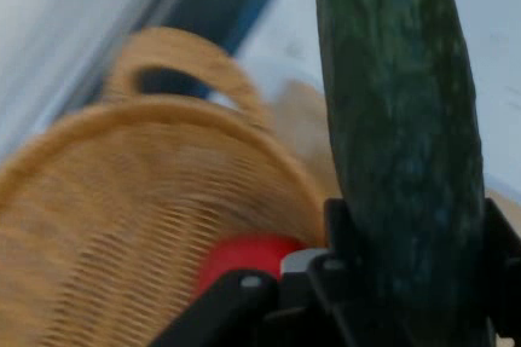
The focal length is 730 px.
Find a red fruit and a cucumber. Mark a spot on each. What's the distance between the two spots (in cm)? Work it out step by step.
Red fruit: at (247, 258), depth: about 40.8 cm
Cucumber: at (404, 128), depth: about 15.3 cm
Gap in the image plane: about 8.9 cm
Depth gap = 40.8 - 15.3 = 25.5 cm
Straight-line distance = sqrt(gap in the image plane^2 + depth gap^2) = sqrt(8.9^2 + 25.5^2) = 27.0 cm
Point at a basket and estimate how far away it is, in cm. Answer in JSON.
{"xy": [73, 237], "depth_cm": 50.7}
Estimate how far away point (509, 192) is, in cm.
47.1
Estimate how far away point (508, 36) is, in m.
0.519
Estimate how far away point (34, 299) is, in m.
0.493
